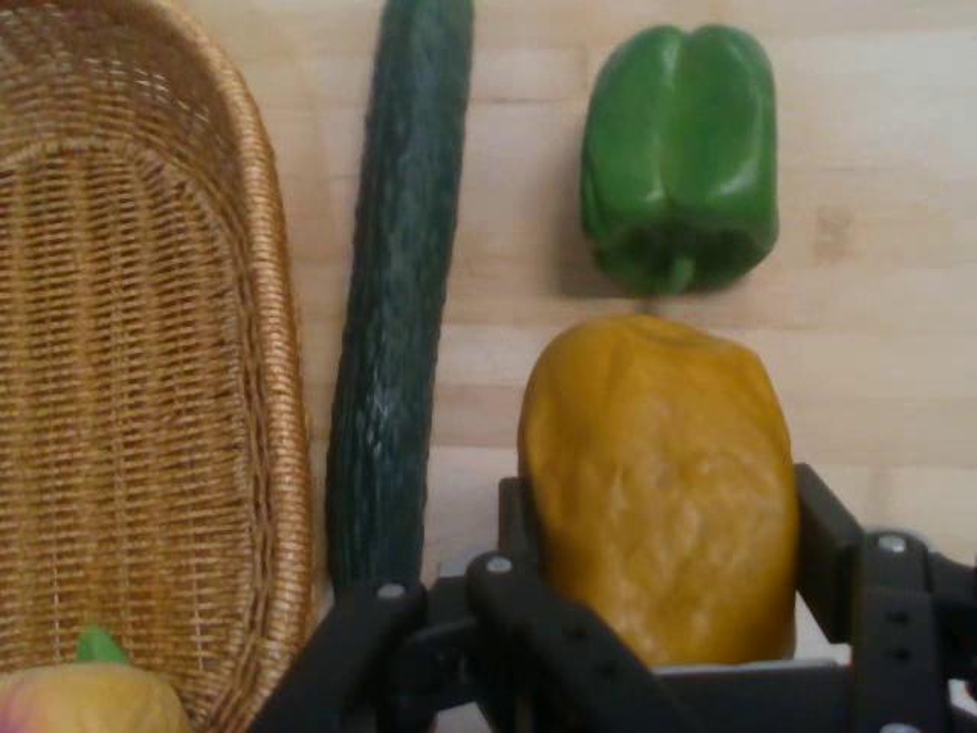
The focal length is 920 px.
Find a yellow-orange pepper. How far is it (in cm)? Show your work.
Location: (657, 464)
Endpoints: (534, 494), (792, 485)
Apparent size = √((792 - 534)² + (494 - 485)²) = 258 px
Physical size ≈ 4.5 cm
Distance = focal length · physical size / apparent size = 920 · 4.5 / 258 = 16.0 cm
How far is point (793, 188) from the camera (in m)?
0.344
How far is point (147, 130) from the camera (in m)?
0.397
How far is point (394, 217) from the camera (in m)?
0.339
